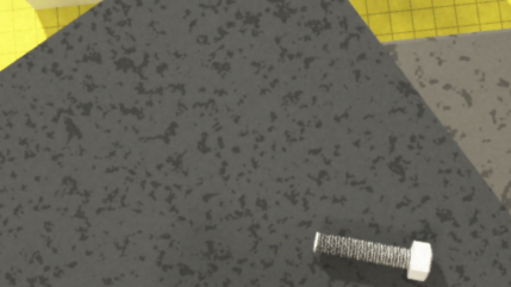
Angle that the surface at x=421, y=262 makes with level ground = 1°
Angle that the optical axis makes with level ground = 81°
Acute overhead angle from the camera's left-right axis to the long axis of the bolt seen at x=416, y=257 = 11°
